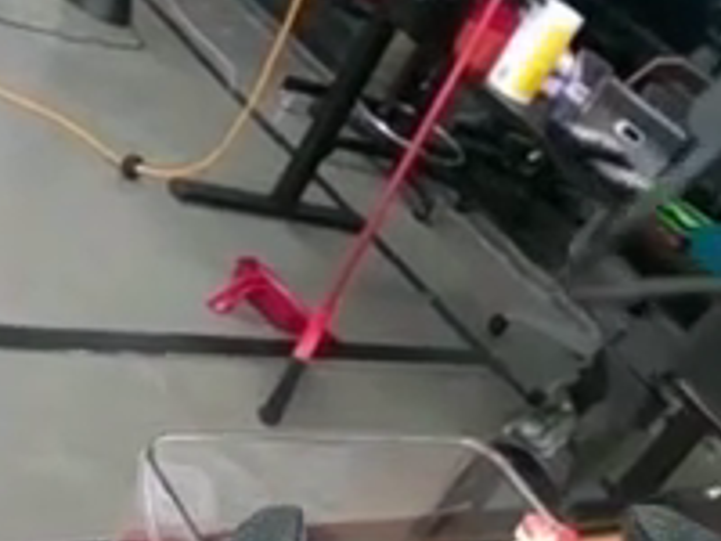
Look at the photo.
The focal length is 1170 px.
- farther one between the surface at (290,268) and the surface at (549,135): surface at (290,268)
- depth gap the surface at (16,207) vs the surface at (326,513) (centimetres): 190
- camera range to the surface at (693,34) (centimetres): 362
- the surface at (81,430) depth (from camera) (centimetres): 198
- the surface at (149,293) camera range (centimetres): 248
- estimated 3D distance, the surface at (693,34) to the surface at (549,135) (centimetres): 157
